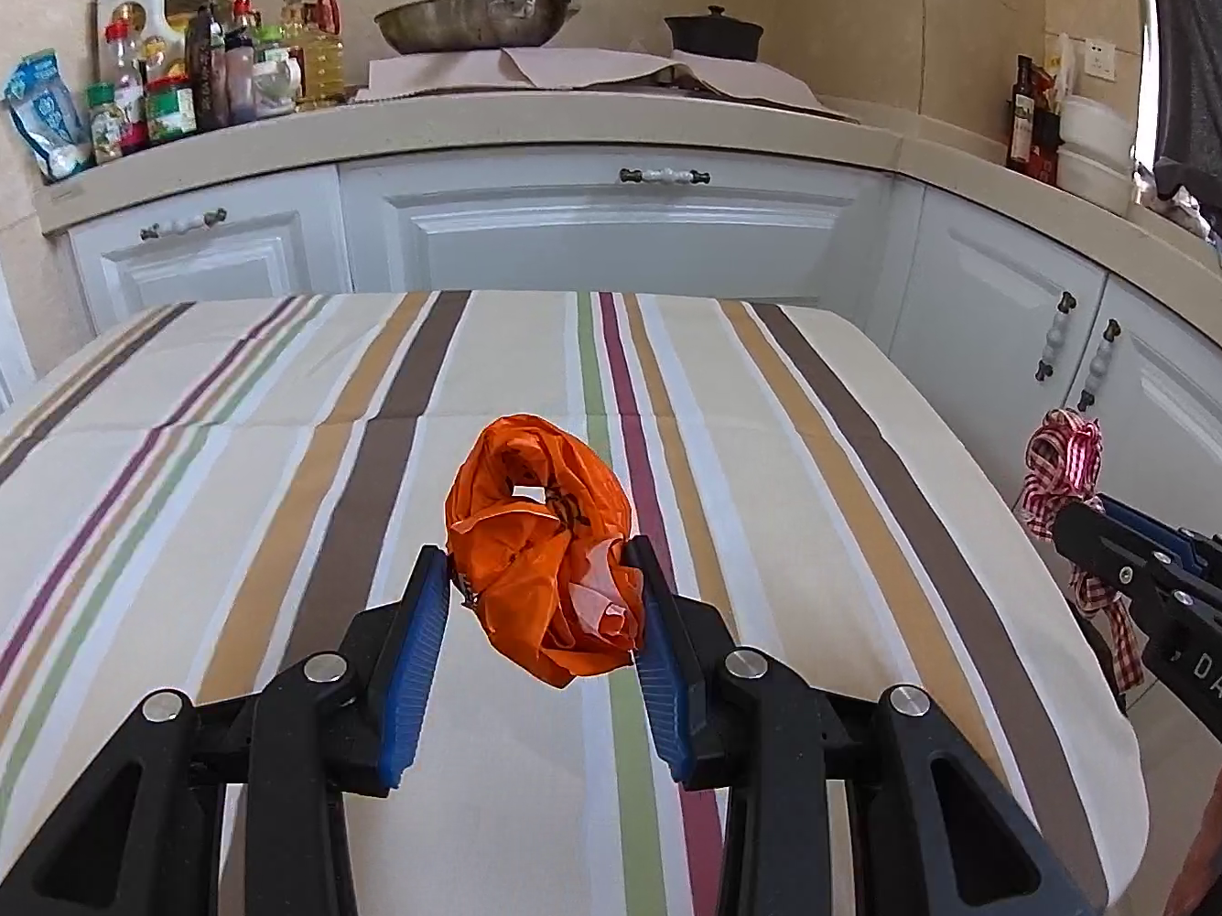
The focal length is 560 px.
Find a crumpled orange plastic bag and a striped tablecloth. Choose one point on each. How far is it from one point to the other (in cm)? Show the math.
Crumpled orange plastic bag: at (540, 553), depth ≈ 10.5 cm
Striped tablecloth: at (160, 502), depth ≈ 26.3 cm
Gap across the image ≈ 21.2 cm
Depth gap = 26.3 - 10.5 = 15.8 cm
Total distance = √(gap across the image² + depth gap²) = √(21.2² + 15.8²) = 26.4 cm
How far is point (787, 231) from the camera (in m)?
0.717
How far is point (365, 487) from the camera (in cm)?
27.8
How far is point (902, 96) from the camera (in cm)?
71.2
